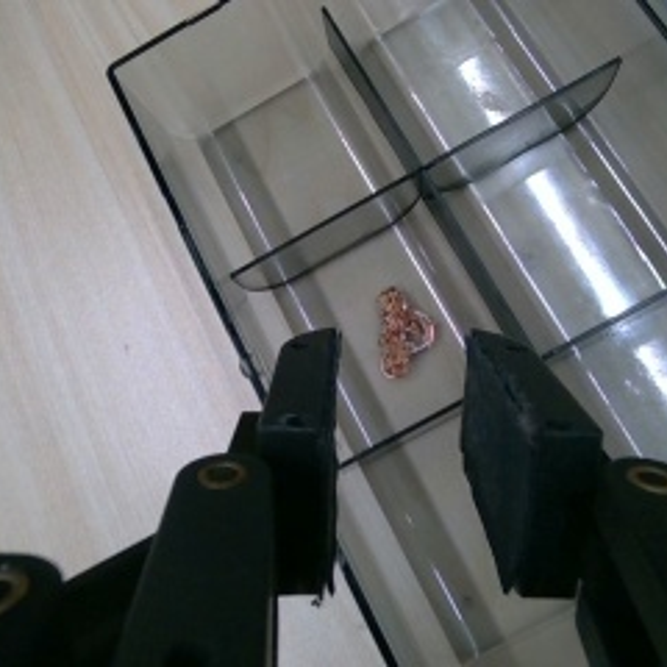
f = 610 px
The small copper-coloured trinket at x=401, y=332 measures 1.5 cm across.
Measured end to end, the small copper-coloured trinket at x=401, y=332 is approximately 2.3 cm.
